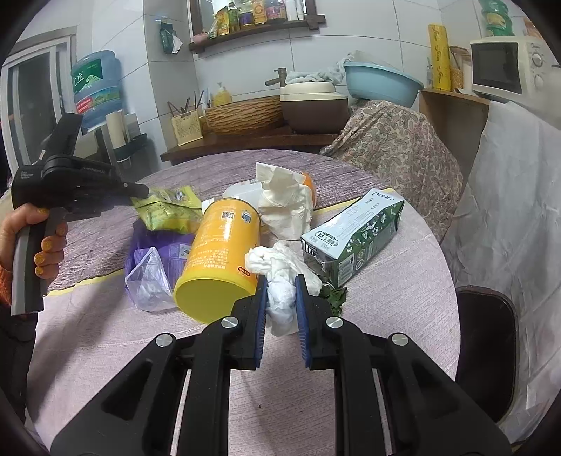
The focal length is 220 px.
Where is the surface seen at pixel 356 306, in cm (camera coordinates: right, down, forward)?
(6.7, 7.1, 17.4)

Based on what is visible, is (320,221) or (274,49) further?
(274,49)

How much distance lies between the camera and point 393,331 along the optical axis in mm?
147

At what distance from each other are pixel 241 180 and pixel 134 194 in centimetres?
22.9

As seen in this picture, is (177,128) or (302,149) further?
(177,128)

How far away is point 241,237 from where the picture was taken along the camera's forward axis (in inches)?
7.02

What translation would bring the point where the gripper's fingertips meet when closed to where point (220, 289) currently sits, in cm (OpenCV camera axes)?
(-4.2, 0.7, 1.0)

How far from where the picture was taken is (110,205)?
209 millimetres

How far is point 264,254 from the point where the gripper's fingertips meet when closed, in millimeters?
25

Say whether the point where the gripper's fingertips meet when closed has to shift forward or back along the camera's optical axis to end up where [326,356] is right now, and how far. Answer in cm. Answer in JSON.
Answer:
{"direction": "back", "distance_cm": 6.6}

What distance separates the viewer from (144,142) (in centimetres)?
81.8

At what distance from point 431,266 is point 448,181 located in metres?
0.724

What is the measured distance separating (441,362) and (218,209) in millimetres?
247

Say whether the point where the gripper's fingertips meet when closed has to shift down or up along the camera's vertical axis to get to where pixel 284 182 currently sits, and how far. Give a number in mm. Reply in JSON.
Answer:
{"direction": "up", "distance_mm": 81}

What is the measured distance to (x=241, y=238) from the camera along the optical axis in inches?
6.99

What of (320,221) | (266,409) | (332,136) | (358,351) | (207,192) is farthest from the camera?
(332,136)

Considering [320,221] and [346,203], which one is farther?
[346,203]

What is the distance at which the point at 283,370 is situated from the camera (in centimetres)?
13.6

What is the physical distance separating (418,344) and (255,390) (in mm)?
134

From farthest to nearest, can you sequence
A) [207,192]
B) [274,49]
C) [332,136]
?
1. [274,49]
2. [332,136]
3. [207,192]

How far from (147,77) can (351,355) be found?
45.32 inches

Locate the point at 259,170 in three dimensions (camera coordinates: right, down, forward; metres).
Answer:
(-0.020, -0.054, 0.203)

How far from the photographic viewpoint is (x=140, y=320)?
17.7 centimetres

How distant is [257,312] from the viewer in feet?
0.284

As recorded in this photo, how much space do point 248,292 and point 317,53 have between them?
1.180m

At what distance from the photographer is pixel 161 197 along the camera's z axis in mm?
245

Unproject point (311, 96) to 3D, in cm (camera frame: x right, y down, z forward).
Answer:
(10.0, -41.8, 60.0)
